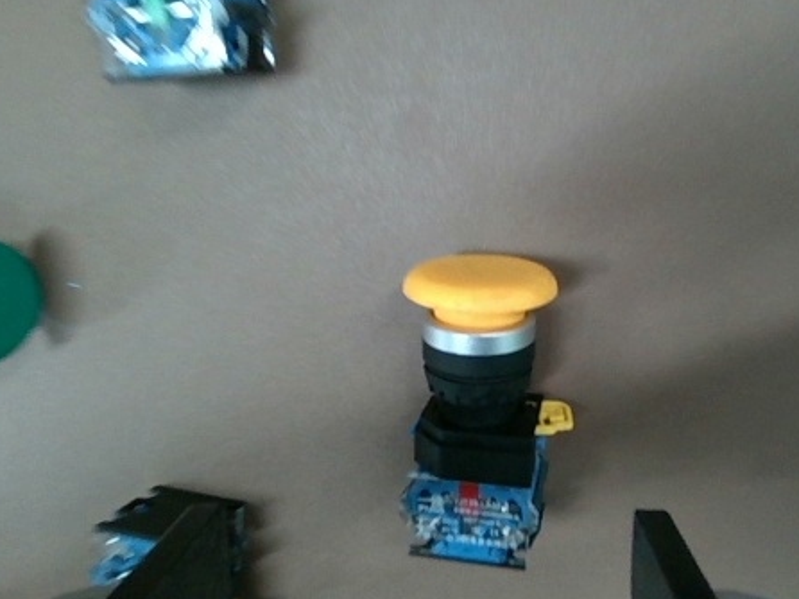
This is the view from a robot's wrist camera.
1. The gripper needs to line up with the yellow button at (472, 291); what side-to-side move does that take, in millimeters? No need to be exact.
right: 8 mm
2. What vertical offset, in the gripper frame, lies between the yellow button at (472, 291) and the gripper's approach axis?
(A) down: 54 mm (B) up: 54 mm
B
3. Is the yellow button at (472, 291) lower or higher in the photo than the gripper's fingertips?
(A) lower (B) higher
B
